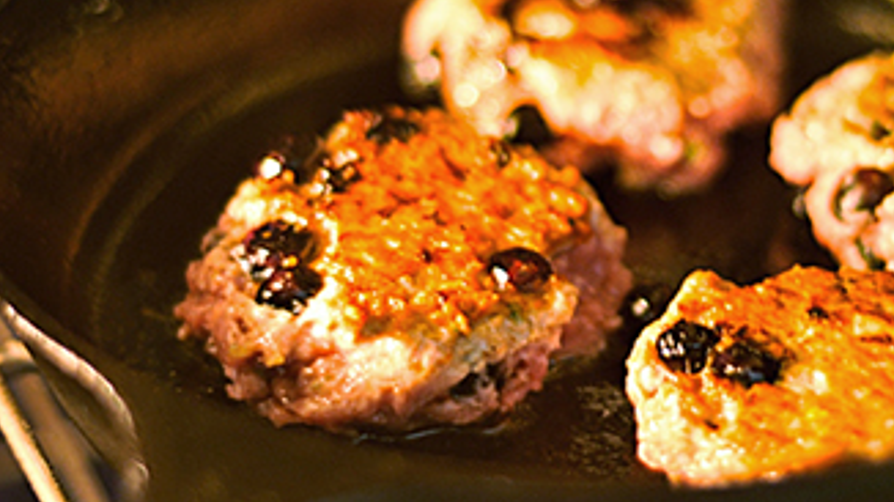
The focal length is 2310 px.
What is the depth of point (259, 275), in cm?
40.0
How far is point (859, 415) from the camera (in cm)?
37.4
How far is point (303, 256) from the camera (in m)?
0.402
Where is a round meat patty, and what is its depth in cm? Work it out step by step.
Pixel: (401, 278)
Edges: (176, 311), (621, 245)
Span in pixels = √((621 − 176)² + (311 − 245)²) = 450 px
Real span ≈ 7.8 cm
Depth = focal length × real span / span in pixels = 2310 × 7.8 / 450 = 40.0 cm
